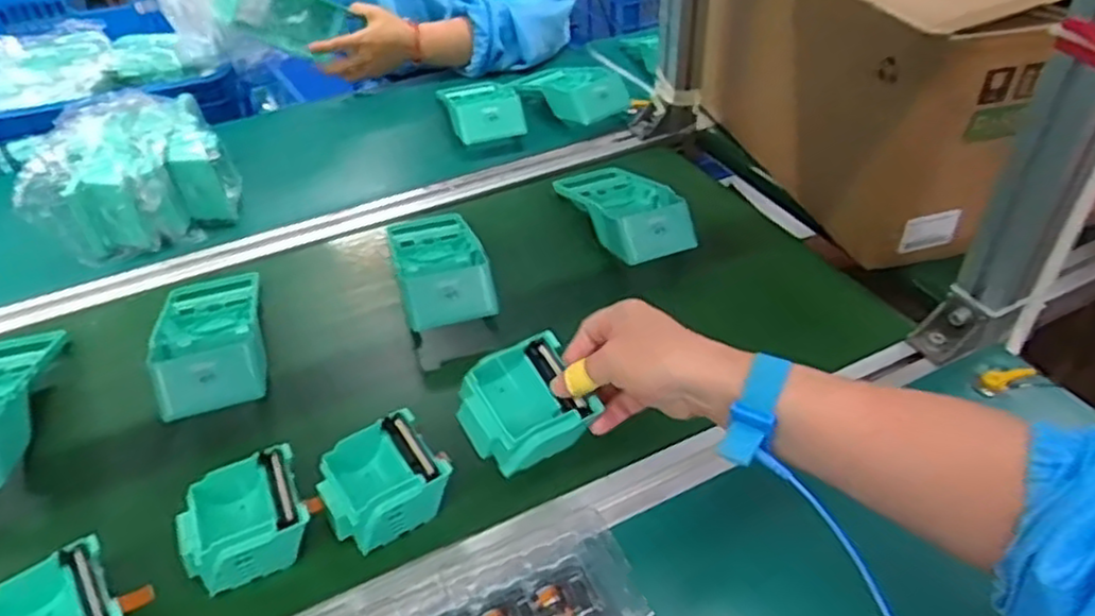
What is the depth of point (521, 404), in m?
0.51
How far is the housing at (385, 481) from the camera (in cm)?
53.6
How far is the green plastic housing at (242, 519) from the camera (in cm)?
51.2
